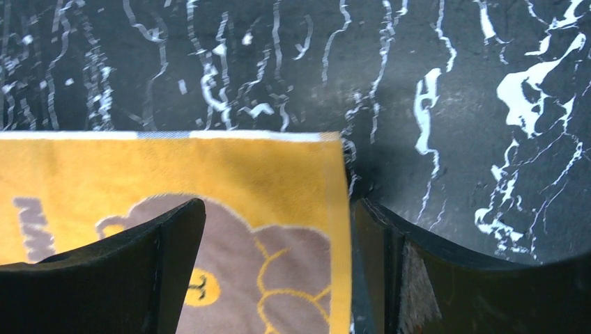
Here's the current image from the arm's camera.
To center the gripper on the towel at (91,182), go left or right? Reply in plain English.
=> Left, as far as I can tell.
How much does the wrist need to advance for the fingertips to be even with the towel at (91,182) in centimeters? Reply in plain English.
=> Looks like 7.4 centimetres.
